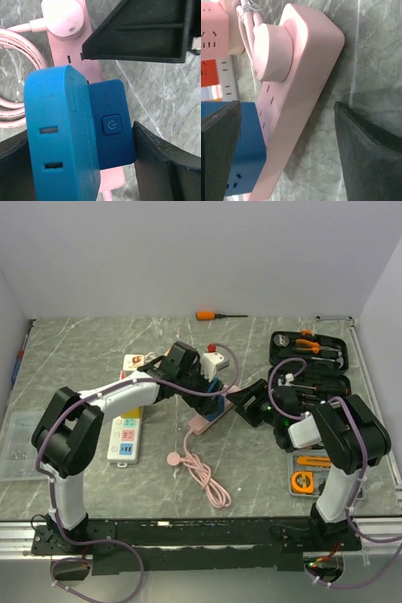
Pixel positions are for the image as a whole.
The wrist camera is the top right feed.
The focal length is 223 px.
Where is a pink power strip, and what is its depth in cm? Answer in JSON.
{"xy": [300, 72], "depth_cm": 13.2}
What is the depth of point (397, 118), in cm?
11.3
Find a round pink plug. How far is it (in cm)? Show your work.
Location: (272, 53)
Edges: (271, 81), (273, 25)
Size in pixels = sqrt((273 - 271)^2 + (81 - 25)^2) = 56 px
Physical size: about 3.4 cm
Depth = focal length * physical size / size in pixels = 223 * 3.4 / 56 = 13.5 cm
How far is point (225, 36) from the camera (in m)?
0.284
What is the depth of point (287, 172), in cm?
24.9
